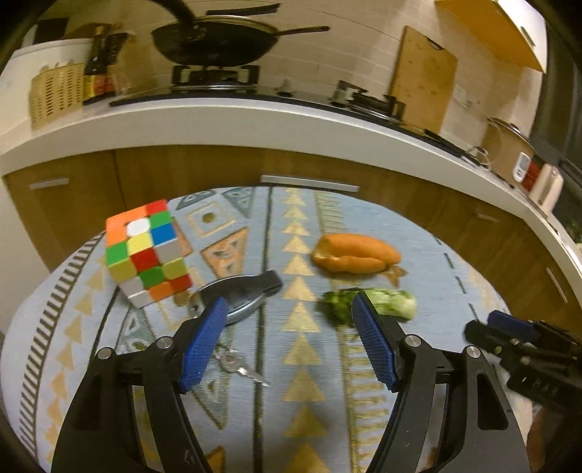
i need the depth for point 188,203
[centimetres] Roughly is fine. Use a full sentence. Along the camera's viewing axis, point 188,203 is 25cm out.
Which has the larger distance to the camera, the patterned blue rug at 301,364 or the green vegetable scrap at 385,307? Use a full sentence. Of the patterned blue rug at 301,364 and the green vegetable scrap at 385,307, the more distant from the viewpoint is the green vegetable scrap.
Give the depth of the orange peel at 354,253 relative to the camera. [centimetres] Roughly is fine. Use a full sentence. The camera depth at the orange peel at 354,253 is 19cm.
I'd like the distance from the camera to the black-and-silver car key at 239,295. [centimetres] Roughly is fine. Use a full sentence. The black-and-silver car key at 239,295 has a depth from the camera of 16cm.
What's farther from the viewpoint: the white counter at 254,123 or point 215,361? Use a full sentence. When the white counter at 254,123 and point 215,361 are compared by camera distance, the farther is the white counter at 254,123.
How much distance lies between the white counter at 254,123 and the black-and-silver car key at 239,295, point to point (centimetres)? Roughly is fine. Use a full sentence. From the white counter at 254,123 to the black-and-silver car key at 239,295 it is 19cm.
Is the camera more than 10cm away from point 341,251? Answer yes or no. yes
